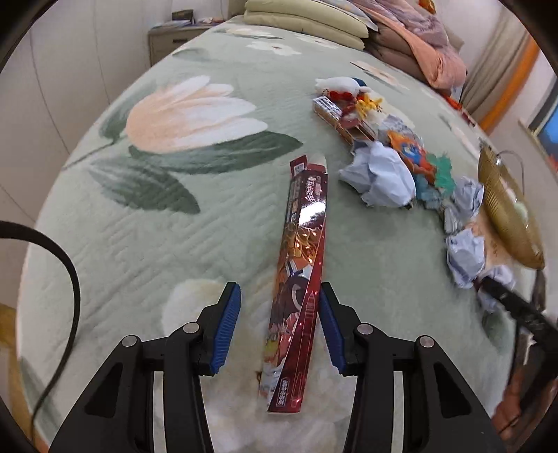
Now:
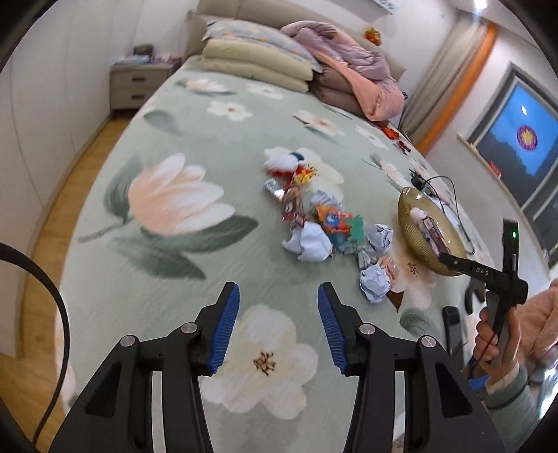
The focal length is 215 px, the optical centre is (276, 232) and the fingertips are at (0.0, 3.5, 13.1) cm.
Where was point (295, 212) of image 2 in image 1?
[356, 136]
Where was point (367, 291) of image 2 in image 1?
[456, 269]
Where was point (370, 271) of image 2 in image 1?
[464, 238]
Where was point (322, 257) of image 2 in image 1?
[401, 199]
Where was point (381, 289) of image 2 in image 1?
[476, 268]
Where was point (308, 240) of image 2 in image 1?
[382, 164]
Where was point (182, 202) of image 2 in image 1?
[193, 115]
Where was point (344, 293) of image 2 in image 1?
[425, 267]
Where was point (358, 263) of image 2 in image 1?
[444, 225]
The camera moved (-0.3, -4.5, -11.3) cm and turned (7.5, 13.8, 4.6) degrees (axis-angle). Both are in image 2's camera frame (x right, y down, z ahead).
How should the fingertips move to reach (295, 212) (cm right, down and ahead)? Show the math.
In image 1: (356, 136)
Lens distortion: too large to triangulate
Depth by eye: about 29.8 cm
Right of the camera = (x - centre x) * depth / focal length = (295 - 276) * 29.8 / 215 = 2.6 cm
Down from the camera = (y - centre y) * depth / focal length = (212 - 232) * 29.8 / 215 = -2.8 cm
Offset = (right, down, depth) - fingertips = (2.6, -2.8, 29.8) - (0.0, 3.5, 13.1) = (2.6, -6.3, 16.7) cm
Would closing now pinch that exact spot? no
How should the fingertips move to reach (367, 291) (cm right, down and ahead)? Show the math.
In image 1: (456, 269)
Lens distortion: too large to triangulate
Depth by eye: about 29.5 cm
Right of the camera: about 13.8 cm
Down from the camera: about 9.0 cm
Offset = (right, down, depth) - fingertips = (13.8, 9.0, 29.5) - (0.0, 3.5, 13.1) = (13.8, 5.5, 16.4) cm
Would closing now pinch that exact spot? no
